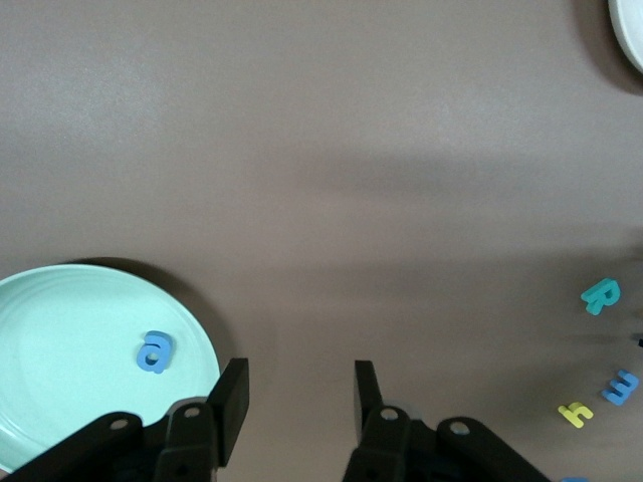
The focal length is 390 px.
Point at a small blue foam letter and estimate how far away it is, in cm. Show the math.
Pixel: (604, 293)
Opposite edges: (587, 305), (618, 285)
Size in the image = sqrt((618 - 587)**2 + (305 - 285)**2) = 37 px
True size ~ 3.4 cm
Depth = focal length * true size / size in the image = 390 * 3.4 / 37 = 35.8 cm
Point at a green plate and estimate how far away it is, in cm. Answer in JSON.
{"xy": [76, 321], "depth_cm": 30.7}
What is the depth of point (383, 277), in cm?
34.4
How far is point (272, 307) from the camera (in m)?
0.335
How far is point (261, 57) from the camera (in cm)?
28.2
